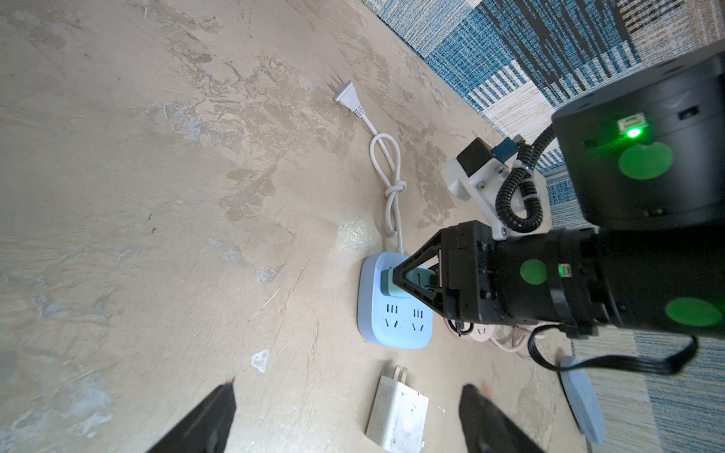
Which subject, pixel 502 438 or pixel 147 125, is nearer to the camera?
pixel 502 438

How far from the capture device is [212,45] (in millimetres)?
243

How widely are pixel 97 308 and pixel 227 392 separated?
0.534 feet

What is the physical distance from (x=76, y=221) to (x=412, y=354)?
0.345 metres

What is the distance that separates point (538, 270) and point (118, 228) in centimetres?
29.7

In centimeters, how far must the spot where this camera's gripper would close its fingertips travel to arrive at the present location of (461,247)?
13.3

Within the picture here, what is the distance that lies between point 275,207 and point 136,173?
110 mm

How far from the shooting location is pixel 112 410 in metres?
0.171

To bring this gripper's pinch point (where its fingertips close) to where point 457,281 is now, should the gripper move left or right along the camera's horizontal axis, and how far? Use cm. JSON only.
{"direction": "right", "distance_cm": 8.1}

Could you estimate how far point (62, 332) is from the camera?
0.538 ft

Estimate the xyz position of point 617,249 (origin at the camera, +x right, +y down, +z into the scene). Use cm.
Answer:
(15.1, 1.5, 14.2)

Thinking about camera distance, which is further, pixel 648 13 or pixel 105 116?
pixel 648 13

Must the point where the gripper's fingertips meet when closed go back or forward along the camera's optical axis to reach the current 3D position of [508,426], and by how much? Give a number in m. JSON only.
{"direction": "back", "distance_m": 0.031}

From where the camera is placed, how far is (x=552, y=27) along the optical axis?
0.438 meters

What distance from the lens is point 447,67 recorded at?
51.5 cm

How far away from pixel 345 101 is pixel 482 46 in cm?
34.0

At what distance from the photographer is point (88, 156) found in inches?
7.21

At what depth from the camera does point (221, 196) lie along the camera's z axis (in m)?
0.228

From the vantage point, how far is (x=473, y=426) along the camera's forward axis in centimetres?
7.6

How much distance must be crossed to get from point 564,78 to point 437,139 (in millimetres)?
326

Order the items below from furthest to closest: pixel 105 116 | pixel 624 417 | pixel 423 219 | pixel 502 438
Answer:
pixel 624 417
pixel 423 219
pixel 105 116
pixel 502 438

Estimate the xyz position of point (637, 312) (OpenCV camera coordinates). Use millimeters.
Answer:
(154, 46, 136)

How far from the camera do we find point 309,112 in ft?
0.963

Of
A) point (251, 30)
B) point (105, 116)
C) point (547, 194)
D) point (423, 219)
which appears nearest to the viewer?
point (105, 116)

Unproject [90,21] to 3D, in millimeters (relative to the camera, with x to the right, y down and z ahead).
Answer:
(-201, -144, 195)

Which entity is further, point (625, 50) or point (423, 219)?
point (625, 50)

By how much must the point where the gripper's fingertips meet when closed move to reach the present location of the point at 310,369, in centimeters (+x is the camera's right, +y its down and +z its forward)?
(-3.9, 8.7, 15.4)
